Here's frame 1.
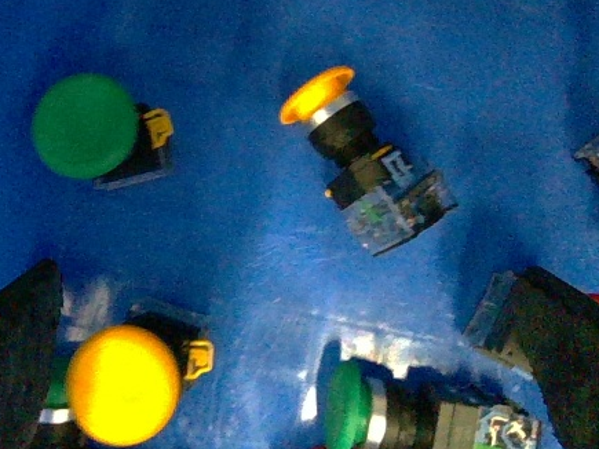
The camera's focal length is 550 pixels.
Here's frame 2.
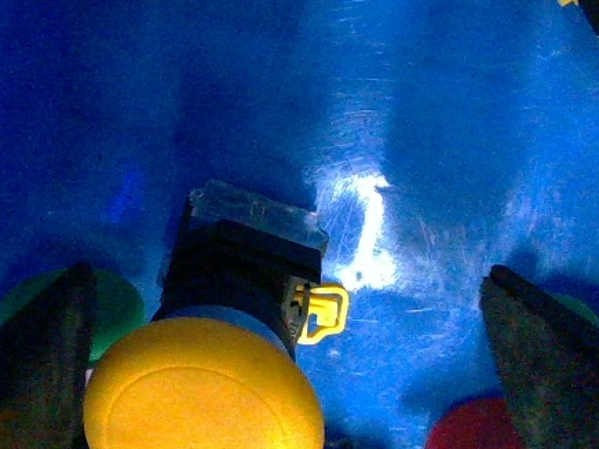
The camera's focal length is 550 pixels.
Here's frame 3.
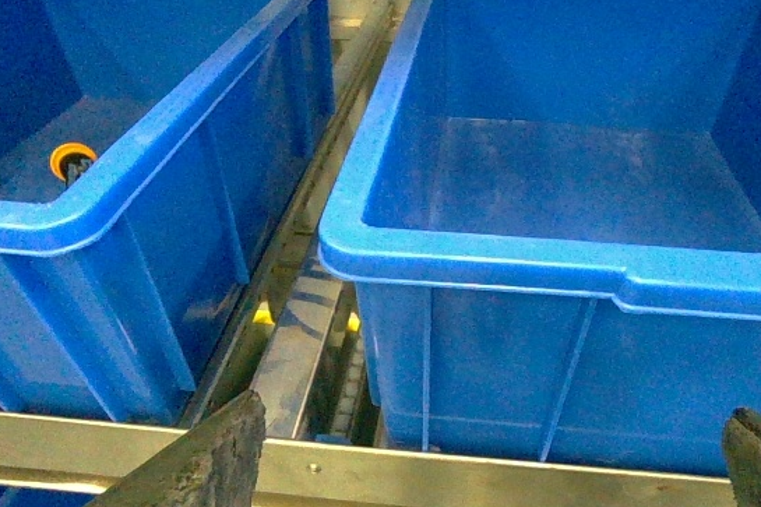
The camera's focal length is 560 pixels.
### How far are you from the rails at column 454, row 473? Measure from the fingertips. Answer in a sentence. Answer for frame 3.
The rails at column 454, row 473 sits 21.2cm from the gripper's fingertips.

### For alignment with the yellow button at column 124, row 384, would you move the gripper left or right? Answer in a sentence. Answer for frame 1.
Relative to the gripper, the yellow button at column 124, row 384 is on the left.

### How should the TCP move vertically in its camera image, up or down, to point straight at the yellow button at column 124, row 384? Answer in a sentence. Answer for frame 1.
Pointing the TCP at the yellow button at column 124, row 384 means moving it in the image down.

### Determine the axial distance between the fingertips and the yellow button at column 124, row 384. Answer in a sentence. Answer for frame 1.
The remaining forward travel before the fingers are even with the yellow button at column 124, row 384 is 3.8cm.

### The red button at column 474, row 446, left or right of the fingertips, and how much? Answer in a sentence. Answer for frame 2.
To line the gripper up with the red button at column 474, row 446, it needs to move 5.5cm right.

